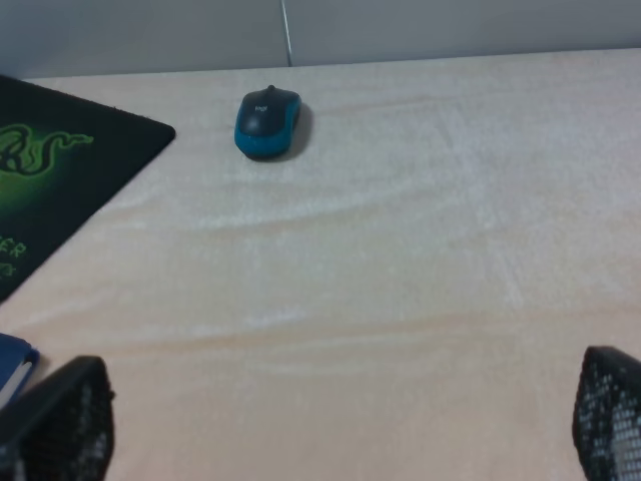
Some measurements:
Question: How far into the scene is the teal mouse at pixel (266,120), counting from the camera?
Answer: Its depth is about 54.7 cm.

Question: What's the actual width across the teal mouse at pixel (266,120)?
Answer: Roughly 5.3 cm.

